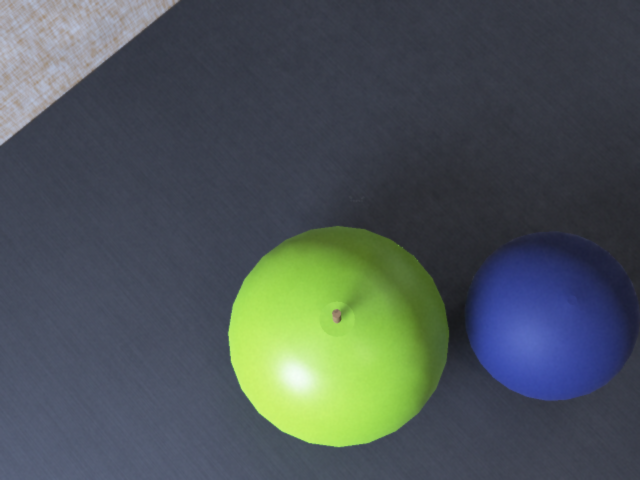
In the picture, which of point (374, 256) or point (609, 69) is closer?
point (374, 256)

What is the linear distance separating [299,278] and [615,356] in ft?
0.333

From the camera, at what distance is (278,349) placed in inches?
9.47

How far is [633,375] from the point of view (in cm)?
29.6

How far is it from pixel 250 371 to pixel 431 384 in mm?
56

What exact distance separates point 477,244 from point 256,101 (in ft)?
0.345

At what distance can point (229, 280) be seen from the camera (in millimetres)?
310

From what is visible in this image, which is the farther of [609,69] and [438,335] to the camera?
[609,69]

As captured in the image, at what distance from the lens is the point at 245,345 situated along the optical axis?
0.817 ft

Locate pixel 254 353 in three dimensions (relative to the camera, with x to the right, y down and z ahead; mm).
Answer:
(-20, 34, 246)

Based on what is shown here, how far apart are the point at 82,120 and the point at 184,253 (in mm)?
71

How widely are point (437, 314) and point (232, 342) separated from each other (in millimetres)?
65

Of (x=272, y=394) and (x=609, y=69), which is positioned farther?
(x=609, y=69)

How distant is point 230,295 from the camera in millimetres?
309

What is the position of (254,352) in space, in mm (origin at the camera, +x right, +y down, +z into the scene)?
(-20, 34, 246)

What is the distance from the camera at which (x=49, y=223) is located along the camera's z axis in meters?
0.319

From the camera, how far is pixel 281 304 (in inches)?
9.56

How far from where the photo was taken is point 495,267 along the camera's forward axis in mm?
264

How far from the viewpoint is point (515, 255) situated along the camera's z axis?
0.858 ft

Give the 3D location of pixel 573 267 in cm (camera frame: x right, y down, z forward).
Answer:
(7.9, 0.9, 25.2)
